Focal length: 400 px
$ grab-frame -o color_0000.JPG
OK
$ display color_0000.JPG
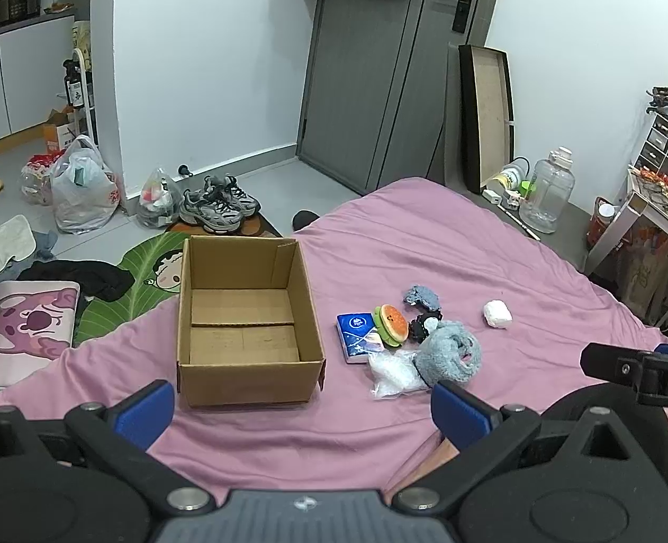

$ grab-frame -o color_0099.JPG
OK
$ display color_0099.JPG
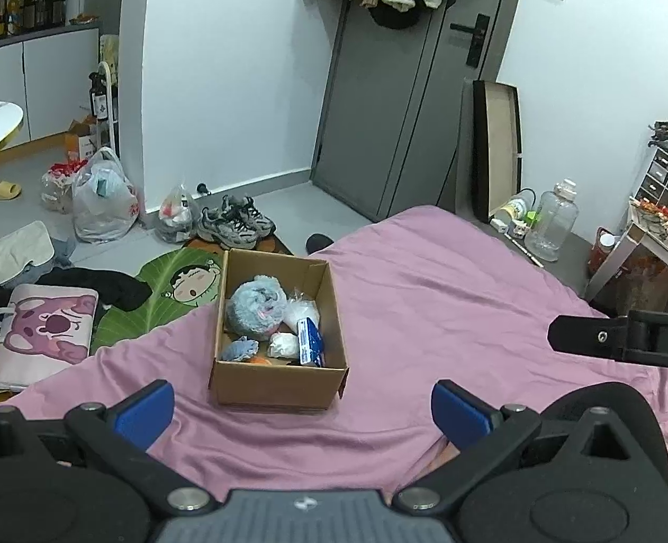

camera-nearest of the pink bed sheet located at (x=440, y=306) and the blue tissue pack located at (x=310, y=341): blue tissue pack
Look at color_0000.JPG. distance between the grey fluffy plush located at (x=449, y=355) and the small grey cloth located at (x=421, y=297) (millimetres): 142
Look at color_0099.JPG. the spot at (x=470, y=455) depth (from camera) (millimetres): 73
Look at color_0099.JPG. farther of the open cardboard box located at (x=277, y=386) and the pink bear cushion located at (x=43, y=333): pink bear cushion
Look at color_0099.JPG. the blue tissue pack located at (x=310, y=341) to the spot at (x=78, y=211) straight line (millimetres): 1162
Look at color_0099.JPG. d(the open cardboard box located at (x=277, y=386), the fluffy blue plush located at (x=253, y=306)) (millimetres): 122
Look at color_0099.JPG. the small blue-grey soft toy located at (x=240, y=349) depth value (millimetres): 462
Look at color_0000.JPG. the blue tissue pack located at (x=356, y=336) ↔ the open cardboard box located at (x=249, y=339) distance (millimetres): 139
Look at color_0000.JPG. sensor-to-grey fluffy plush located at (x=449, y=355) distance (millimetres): 457
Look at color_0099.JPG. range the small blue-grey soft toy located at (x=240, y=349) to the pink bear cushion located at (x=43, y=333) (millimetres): 716
